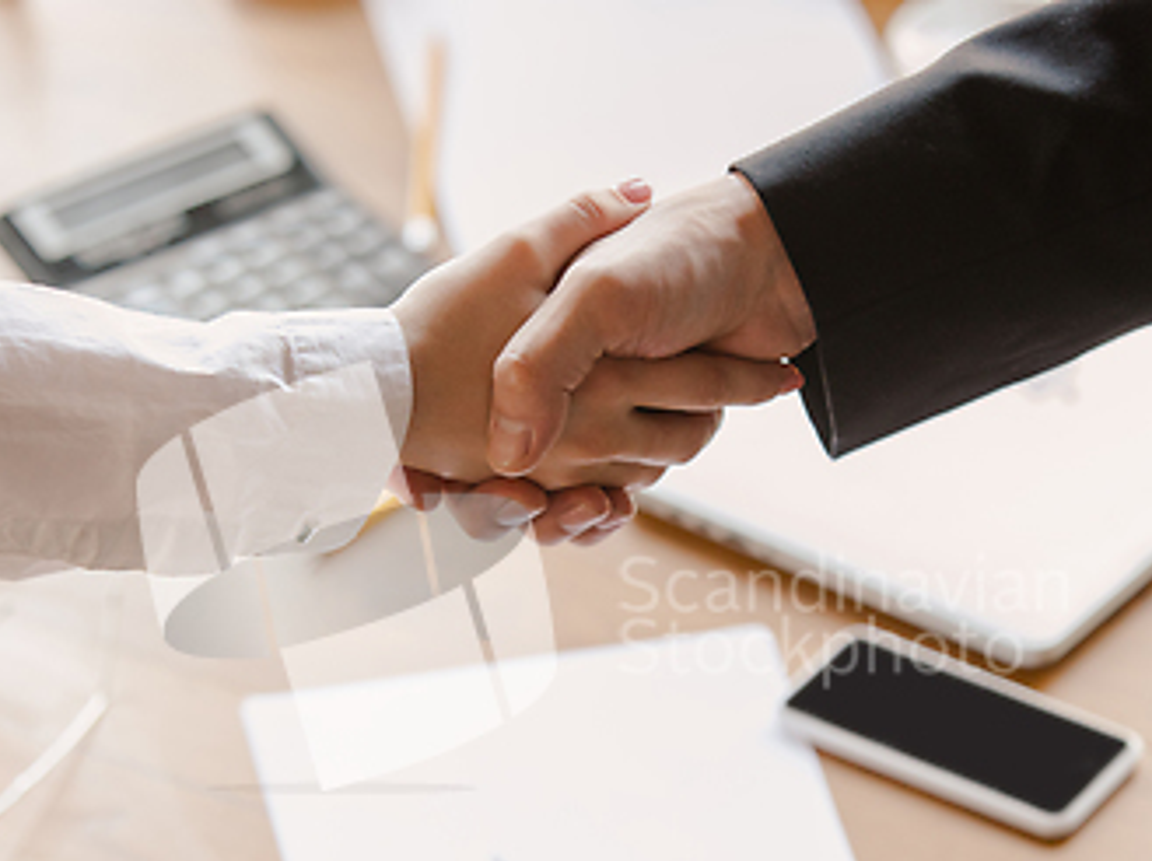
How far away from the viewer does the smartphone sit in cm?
93.3 cm

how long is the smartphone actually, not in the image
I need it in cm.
12.6 cm

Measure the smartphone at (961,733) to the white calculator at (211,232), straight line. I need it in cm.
43.5 cm

